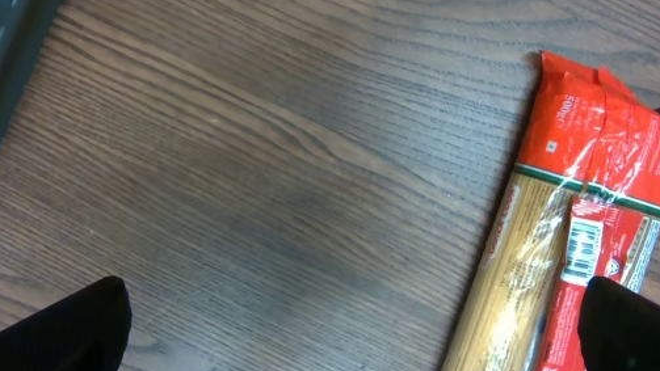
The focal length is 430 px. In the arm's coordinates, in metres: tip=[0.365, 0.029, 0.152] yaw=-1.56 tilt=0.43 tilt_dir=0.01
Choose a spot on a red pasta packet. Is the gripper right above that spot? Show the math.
Red pasta packet: pixel (616, 140)
Where the gripper would land: (347, 201)
Offset right in the image ~ 0.136 m
Offset up in the image ~ 0.038 m
Image right, in the arm's axes = (cos(yaw), sin(yaw)) = (cos(-1.56), sin(-1.56)) = (0.011, -1.000)
Image up, in the arm's axes = (-sin(yaw), cos(yaw)) = (1.000, 0.011)
Move = offset right * image right + offset up * image up = 0.136 * (0.011, -1.000) + 0.038 * (1.000, 0.011) = (0.039, -0.136) m
New position = tip + move = (0.365, 0.029) + (0.039, -0.136) = (0.404, -0.107) m
Distance to move = sqrt(0.039**2 + (-0.136)**2) = 0.141 m
Lined up (within 0.02 m)? 0.141 >= 0.02, so no
